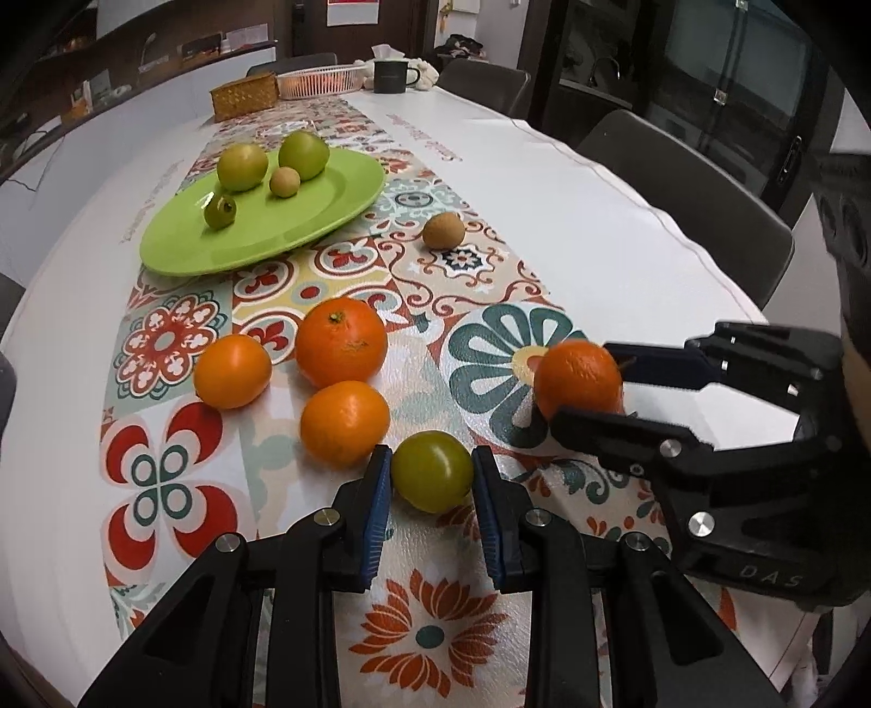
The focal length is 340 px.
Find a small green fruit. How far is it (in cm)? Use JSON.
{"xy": [432, 471], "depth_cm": 10.8}
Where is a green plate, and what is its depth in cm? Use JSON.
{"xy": [305, 217], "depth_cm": 22.3}
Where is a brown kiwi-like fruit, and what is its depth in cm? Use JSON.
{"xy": [444, 230], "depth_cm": 20.1}
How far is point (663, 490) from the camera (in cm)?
7.2
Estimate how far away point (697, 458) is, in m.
0.069
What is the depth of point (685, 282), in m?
0.246
